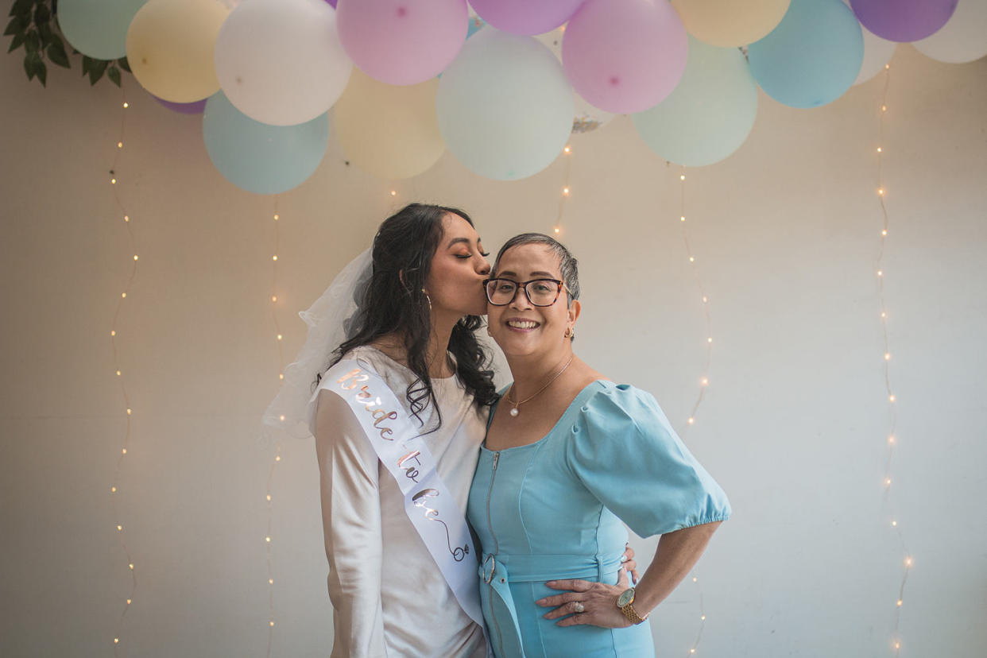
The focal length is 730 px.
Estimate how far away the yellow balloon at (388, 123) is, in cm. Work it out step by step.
Opposite edges: (331, 129), (439, 129)
Actual size ≈ 26.8 cm
Size in the image = 439 - 331 = 108 px
Distance from the camera = focal length × actual size / size in the image = 730 × 26.8 / 108 = 181.1 cm
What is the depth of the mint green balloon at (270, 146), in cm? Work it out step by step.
Opposite edges: (203, 138), (328, 138)
Actual size ≈ 31.9 cm
Size in the image = 328 - 203 = 125 px
Distance from the camera = focal length × actual size / size in the image = 730 × 31.9 / 125 = 186.3 cm
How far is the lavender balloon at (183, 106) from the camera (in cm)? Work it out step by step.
Opposite edges: (154, 98), (207, 101)
Actual size ≈ 15.3 cm
Size in the image = √((207 - 154)² + (101 - 98)²) = 53 px
Distance from the camera = focal length × actual size / size in the image = 730 × 15.3 / 53 = 210.7 cm
